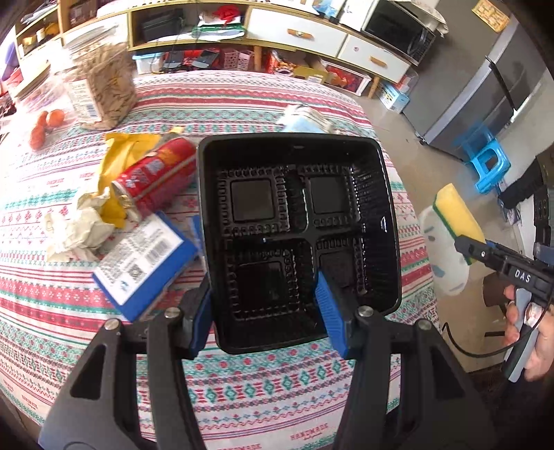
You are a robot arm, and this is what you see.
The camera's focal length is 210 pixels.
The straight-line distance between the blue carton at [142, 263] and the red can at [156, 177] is 3 in.
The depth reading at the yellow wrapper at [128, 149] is 8 in.
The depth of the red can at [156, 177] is 6 in.
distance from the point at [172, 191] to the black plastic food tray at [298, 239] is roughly 5 in
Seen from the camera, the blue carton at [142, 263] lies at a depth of 6 in.
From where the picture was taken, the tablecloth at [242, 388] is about 6 in away.
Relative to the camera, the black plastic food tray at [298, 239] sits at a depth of 5 in.
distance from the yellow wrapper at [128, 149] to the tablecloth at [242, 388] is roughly 11 in
